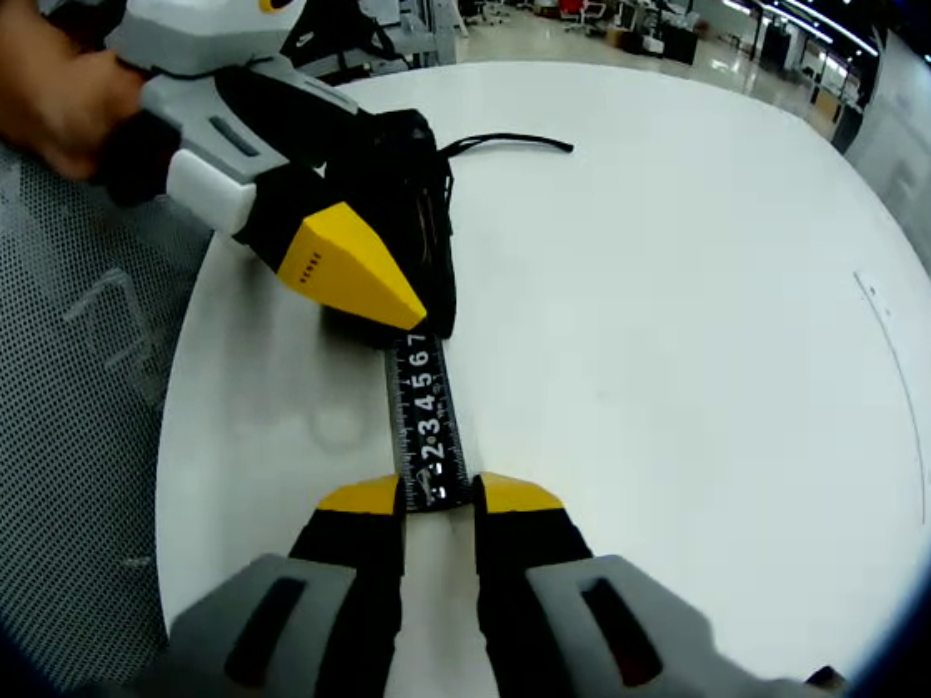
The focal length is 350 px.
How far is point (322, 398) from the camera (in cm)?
15.2
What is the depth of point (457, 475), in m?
0.114
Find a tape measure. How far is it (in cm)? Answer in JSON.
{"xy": [430, 460], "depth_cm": 11.8}
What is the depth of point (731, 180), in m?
0.230
